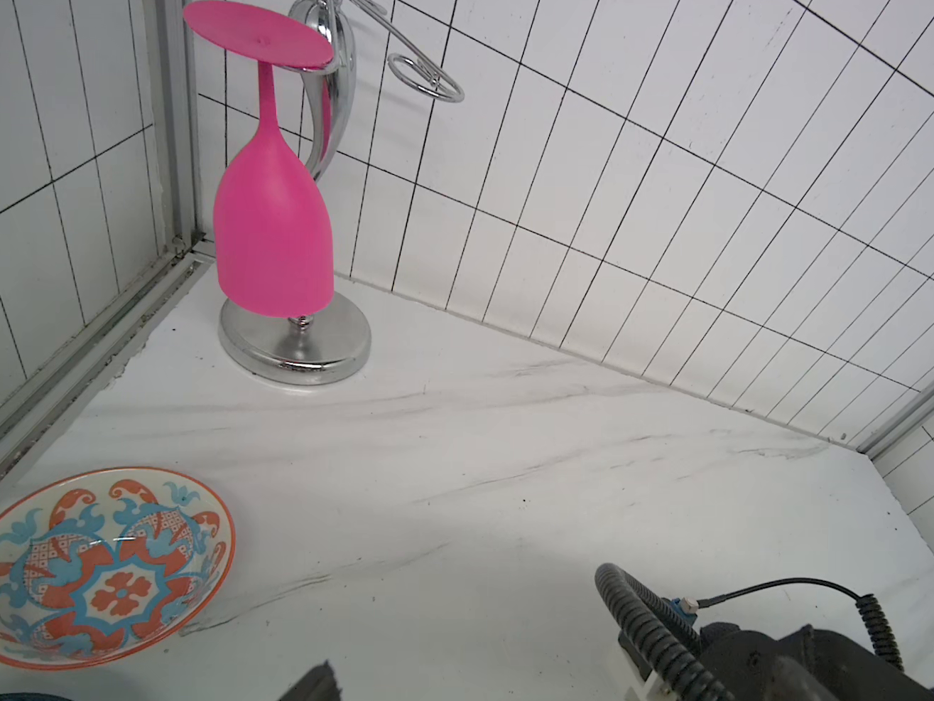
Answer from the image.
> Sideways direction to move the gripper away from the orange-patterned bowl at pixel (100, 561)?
Right.
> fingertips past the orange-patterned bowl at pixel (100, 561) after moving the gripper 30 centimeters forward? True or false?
True.
